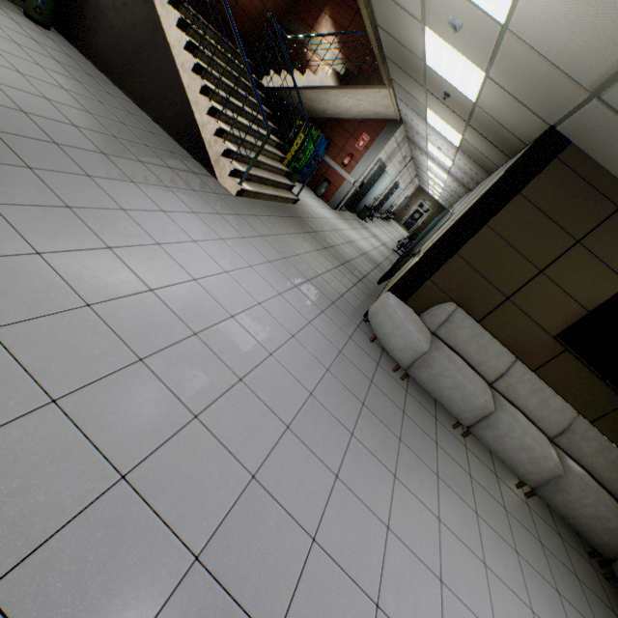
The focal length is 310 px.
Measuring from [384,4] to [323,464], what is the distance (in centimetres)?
553

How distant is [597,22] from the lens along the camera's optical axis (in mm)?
2113

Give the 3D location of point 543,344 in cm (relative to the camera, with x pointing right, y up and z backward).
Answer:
(319, -48, -421)

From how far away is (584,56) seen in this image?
7.97 feet

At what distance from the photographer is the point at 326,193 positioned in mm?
10633

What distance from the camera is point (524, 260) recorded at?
4.05 metres

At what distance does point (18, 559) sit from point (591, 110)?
16.1 ft

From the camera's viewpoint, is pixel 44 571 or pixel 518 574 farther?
pixel 518 574

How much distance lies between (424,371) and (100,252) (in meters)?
3.69

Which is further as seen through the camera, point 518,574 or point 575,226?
point 575,226

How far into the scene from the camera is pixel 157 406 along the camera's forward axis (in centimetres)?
180

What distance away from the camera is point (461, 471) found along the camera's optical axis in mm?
3410

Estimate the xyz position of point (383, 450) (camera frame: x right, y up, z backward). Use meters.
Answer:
(0.68, -1.29, -2.82)

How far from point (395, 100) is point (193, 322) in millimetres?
8147

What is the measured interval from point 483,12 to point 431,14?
0.88 m

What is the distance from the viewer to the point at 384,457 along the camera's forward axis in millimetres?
2762

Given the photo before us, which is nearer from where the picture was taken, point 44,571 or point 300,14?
point 44,571

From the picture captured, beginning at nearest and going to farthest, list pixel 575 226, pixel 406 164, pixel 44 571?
pixel 44 571, pixel 575 226, pixel 406 164

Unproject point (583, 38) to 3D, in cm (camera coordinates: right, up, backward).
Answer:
(204, 201, -229)

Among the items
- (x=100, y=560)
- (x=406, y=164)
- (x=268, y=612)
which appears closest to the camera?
(x=100, y=560)

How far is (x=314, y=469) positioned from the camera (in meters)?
2.17

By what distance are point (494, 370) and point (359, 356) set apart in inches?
78.2

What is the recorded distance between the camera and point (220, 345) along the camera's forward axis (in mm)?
2482
